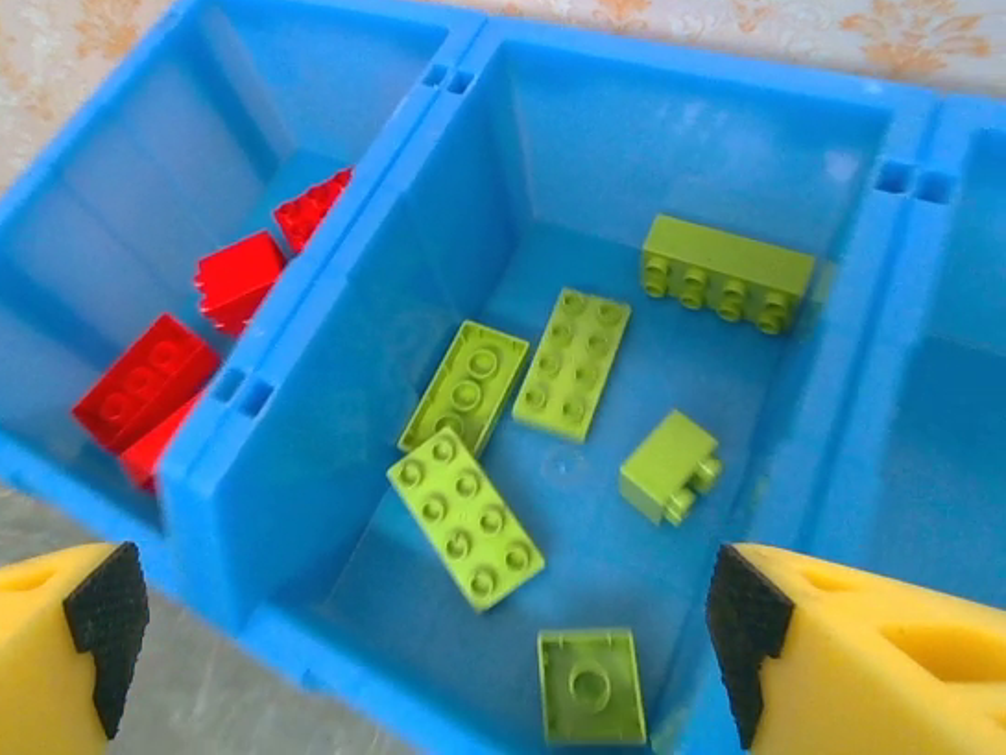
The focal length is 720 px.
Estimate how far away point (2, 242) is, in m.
0.287
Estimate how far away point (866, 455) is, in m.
0.171
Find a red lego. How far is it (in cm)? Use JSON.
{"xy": [167, 366], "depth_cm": 33.6}
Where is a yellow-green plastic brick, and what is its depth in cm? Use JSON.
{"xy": [466, 519], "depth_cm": 27.6}
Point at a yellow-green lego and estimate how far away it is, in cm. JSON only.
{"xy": [741, 275], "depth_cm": 28.5}
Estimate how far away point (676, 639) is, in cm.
25.4
